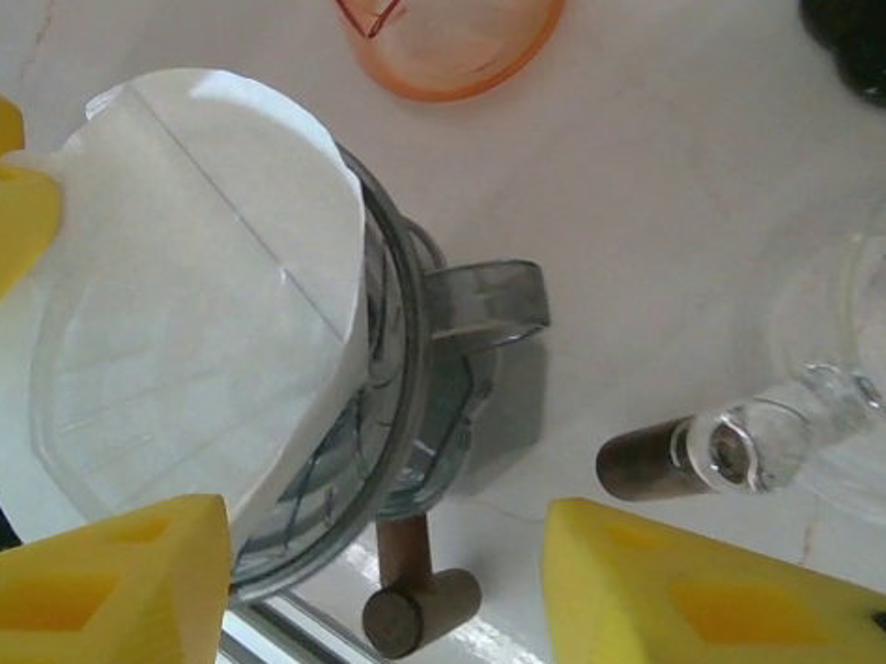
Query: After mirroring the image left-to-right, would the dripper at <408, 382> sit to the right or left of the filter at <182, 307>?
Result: left
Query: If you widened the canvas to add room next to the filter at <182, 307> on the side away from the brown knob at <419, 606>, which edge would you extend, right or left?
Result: left
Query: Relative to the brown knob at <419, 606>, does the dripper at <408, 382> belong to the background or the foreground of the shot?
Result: the foreground
